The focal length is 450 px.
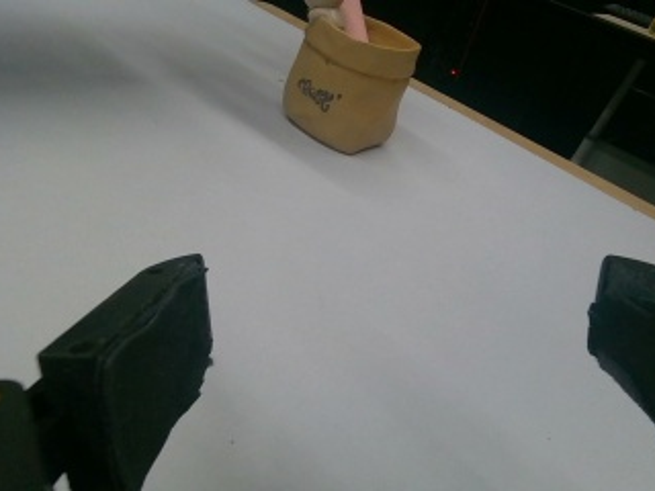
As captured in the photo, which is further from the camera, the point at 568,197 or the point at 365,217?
the point at 568,197

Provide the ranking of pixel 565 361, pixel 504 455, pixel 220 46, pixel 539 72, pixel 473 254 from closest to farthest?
pixel 504 455 < pixel 565 361 < pixel 473 254 < pixel 220 46 < pixel 539 72

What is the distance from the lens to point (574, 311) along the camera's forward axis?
23.6 centimetres

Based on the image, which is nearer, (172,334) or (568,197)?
(172,334)

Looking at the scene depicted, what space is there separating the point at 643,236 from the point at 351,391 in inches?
11.68

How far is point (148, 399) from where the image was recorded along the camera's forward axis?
0.230 feet

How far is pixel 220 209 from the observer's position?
236mm

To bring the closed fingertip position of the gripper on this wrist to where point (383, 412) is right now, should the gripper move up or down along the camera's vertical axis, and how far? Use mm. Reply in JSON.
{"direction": "down", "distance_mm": 55}

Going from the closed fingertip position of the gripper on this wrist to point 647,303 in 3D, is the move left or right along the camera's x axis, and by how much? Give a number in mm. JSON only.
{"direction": "right", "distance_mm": 39}

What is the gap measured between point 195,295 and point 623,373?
83 mm

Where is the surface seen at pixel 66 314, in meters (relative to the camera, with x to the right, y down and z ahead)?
(-0.094, 0.025, 0.168)

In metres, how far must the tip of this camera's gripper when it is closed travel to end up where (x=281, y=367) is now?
0.078

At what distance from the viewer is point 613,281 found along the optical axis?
8.3 centimetres

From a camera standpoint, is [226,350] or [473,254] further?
[473,254]

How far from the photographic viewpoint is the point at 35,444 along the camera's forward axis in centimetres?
5.6

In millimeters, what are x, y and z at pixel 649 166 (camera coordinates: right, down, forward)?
(1097, -269, 1425)

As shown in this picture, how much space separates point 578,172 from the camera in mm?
455

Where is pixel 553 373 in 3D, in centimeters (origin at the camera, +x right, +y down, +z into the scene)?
(10.4, 5.9, 19.7)

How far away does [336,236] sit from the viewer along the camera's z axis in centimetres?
24.1

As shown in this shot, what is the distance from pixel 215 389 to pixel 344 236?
0.112m

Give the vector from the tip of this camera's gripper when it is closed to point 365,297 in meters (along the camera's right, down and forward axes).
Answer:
(0.001, 0.018, 0.098)

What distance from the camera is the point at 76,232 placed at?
201mm

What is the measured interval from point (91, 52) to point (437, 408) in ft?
1.165

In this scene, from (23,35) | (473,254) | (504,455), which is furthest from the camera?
(23,35)

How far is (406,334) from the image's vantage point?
196mm

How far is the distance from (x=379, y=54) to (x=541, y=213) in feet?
0.540

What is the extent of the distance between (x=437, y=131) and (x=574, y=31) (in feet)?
2.670
